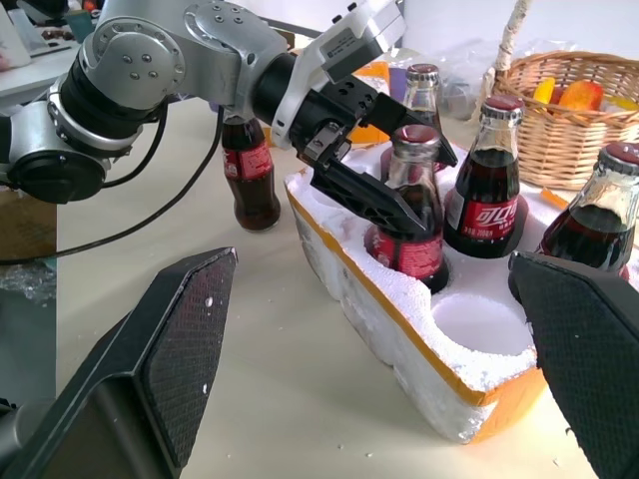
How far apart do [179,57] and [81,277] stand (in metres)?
0.32

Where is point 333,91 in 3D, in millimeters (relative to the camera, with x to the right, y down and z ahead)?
(12, -95, 250)

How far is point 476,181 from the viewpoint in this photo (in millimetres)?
278

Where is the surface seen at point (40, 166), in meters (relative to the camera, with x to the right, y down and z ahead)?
(-0.188, -0.050, 0.265)

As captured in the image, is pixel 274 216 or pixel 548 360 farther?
pixel 274 216

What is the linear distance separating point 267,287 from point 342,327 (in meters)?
0.09

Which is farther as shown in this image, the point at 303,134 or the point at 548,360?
the point at 303,134

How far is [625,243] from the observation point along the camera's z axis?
22.8 centimetres

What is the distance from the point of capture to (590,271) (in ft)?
0.26

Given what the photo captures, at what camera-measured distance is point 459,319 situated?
0.842ft

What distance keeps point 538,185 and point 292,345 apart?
0.36 metres

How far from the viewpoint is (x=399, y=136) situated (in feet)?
0.79

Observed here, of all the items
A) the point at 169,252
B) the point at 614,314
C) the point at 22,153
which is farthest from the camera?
the point at 169,252

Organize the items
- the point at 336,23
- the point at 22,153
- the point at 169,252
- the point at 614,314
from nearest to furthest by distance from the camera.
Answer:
1. the point at 614,314
2. the point at 336,23
3. the point at 22,153
4. the point at 169,252

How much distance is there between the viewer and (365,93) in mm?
276

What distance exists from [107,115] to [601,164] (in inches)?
11.91

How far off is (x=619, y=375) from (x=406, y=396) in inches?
9.93

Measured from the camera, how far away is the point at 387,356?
300 millimetres

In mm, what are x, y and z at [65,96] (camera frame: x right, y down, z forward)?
(-165, -95, 257)

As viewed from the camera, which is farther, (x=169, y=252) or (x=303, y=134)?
(x=169, y=252)

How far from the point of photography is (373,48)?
0.21 metres

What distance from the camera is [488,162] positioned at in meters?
0.27

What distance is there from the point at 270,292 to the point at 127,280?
0.17 metres
